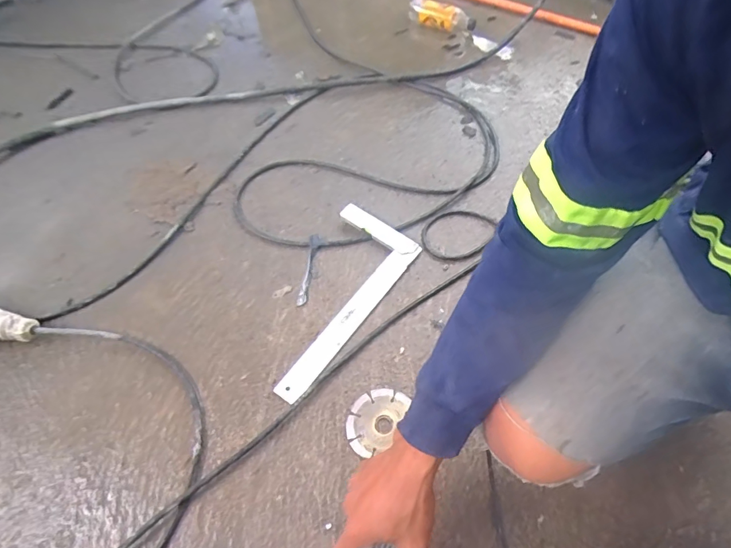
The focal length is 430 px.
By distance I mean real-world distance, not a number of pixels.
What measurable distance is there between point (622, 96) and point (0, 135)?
121.2 centimetres

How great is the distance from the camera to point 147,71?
113.2 centimetres

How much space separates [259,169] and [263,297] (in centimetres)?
31.6

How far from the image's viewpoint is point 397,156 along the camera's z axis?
3.076ft

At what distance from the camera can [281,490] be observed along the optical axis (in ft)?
1.908

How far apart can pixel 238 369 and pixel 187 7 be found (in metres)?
1.188

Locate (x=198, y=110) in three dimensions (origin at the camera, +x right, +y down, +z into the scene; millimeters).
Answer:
(-374, -367, 1058)

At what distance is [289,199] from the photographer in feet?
2.919

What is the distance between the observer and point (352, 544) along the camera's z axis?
0.410m

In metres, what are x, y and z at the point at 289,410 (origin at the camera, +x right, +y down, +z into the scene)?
(-0.108, 0.204, 0.633)

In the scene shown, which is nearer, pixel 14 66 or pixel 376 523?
pixel 376 523

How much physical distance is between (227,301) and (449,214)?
444 millimetres

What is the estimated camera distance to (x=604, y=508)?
20.85 inches

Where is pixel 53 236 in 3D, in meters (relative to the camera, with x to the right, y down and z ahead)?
(-0.581, -0.065, 0.888)

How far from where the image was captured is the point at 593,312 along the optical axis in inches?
14.69

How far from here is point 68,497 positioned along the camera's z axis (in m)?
0.597

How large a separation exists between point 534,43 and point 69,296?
1221 millimetres

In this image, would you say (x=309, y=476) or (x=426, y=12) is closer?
(x=309, y=476)

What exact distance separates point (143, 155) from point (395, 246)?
1.870 feet

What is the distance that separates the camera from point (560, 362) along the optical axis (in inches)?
14.47

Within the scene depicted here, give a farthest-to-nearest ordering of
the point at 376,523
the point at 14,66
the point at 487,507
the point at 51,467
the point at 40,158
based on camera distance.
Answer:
the point at 14,66 → the point at 40,158 → the point at 51,467 → the point at 487,507 → the point at 376,523

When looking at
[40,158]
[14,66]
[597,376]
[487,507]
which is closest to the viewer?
[597,376]

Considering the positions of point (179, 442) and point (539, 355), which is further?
point (179, 442)
